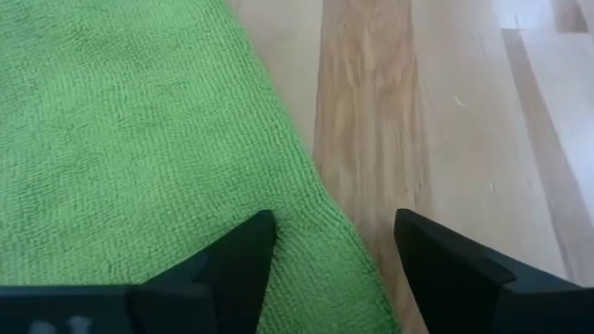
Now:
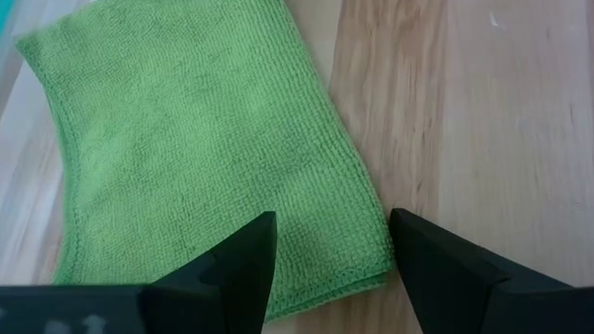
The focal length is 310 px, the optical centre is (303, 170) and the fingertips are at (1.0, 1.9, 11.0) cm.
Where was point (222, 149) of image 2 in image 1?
[179, 201]
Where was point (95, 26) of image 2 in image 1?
out of view
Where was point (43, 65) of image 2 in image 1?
out of view
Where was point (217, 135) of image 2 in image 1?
[171, 183]
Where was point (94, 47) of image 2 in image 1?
out of view
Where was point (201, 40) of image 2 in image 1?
[145, 66]
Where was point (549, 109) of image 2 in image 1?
[512, 182]
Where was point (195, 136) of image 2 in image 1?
[133, 182]
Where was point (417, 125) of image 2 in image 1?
[408, 186]
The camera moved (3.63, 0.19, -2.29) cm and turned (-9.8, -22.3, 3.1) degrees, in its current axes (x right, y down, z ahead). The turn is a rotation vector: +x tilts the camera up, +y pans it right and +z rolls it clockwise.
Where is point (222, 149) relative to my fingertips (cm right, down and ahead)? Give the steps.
Same point in image 1: (179, 201)
Lens distortion: small
With the camera's turn undone = (179, 201) rotated by (9.8, 22.3, -3.1) degrees = (306, 150)
Shift in x = 306 - 222 = 84 px
Pixels from centre = 306 - 303 = 3 px
Depth = (focal length * move right - pixels from centre * move ahead) / shift = (310 * 3.63 - 3 * (-2.29)) / 84 = (1125.3 - (-6.87)) / 84 = 1132.17 / 84 = 13.5 cm
Right of the camera = (x - centre x) * depth / focal length = (222 - 303) * 13.5 / 310 = -3.5 cm
Down from the camera = (y - centre y) * depth / focal length = (149 - 170) * 13.5 / 310 = -0.9 cm
Offset = (right, down, depth) - fingertips = (-3.5, -0.9, 13.5) - (1.0, 1.9, 11.0) = (-4.5, -2.8, 2.5) cm
Between the fingers? no
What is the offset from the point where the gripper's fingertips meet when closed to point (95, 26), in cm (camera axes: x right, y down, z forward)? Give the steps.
Same point in image 1: out of view, so can't triangulate
Estimated depth ≈ 17.6 cm
Right of the camera ≈ -11.9 cm
Down from the camera ≈ -8.3 cm
Offset = (right, down, depth) - fingertips = (-11.9, -8.3, 17.6) - (1.0, 1.9, 11.0) = (-12.9, -10.2, 6.6) cm
Between the fingers? no
